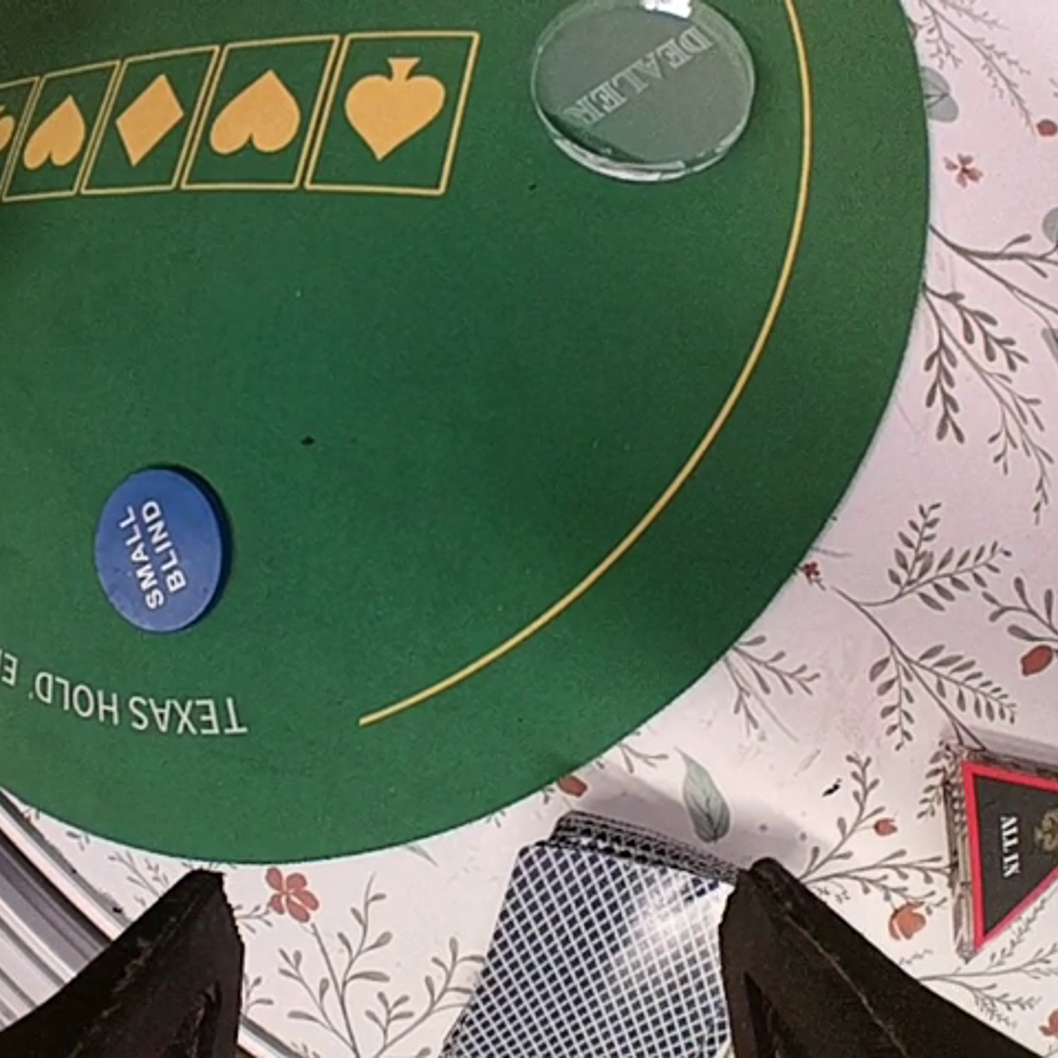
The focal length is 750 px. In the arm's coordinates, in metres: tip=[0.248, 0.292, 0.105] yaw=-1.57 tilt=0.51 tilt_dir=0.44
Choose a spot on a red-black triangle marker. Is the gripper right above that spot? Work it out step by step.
Red-black triangle marker: at (1032, 825)
Going straight down, the gripper lands at: (564, 736)
Offset right in the image ≈ 0.128 m
Offset up in the image ≈ -0.029 m
Image right, in the arm's axes = (cos(yaw), sin(yaw)) = (cos(-1.57), sin(-1.57)) = (0.001, -1.000)
Image up, in the arm's axes = (-sin(yaw), cos(yaw)) = (1.000, 0.001)
Move = offset right × image right + offset up × image up = 0.128 × (0.001, -1.000) + (-0.029) × (1.000, 0.001) = (-0.029, -0.128) m
New position = tip + move = (0.248, 0.292) + (-0.029, -0.128) = (0.219, 0.164) m
Length of the move = √((-0.029)² + (-0.128)²) = 0.131 m
Lined up (within 0.02 m)? 0.131 ≥ 0.02, so no
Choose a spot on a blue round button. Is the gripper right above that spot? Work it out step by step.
Blue round button: at (162, 538)
Going straight down, the gripper lands at: (564, 736)
Offset right in the image ≈ -0.114 m
Offset up in the image ≈ 0.052 m
Image right, in the arm's axes = (cos(yaw), sin(yaw)) = (cos(-1.57), sin(-1.57)) = (0.001, -1.000)
Image up, in the arm's axes = (-sin(yaw), cos(yaw)) = (1.000, 0.001)
Move = offset right × image right + offset up × image up = -0.114 × (0.001, -1.000) + 0.052 × (1.000, 0.001) = (0.052, 0.114) m
New position = tip + move = (0.248, 0.292) + (0.052, 0.114) = (0.300, 0.406) m
Length of the move = √(0.052² + 0.114²) = 0.125 m
Lined up (within 0.02 m)? 0.125 ≥ 0.02, so no
